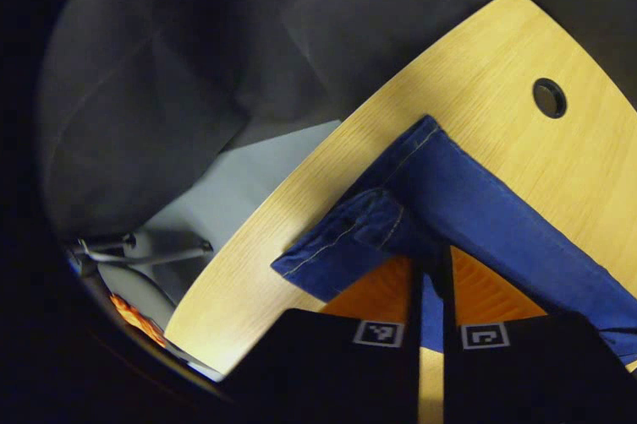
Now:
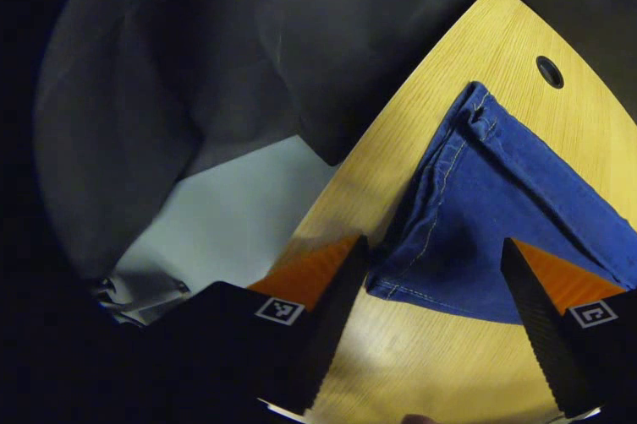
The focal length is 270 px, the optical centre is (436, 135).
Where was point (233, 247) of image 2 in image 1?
hidden
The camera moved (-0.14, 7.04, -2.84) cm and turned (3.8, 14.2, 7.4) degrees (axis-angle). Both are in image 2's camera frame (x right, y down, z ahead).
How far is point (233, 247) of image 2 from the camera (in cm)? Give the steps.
Same point in image 1: hidden, so can't triangulate
Estimated depth ≈ 65.3 cm
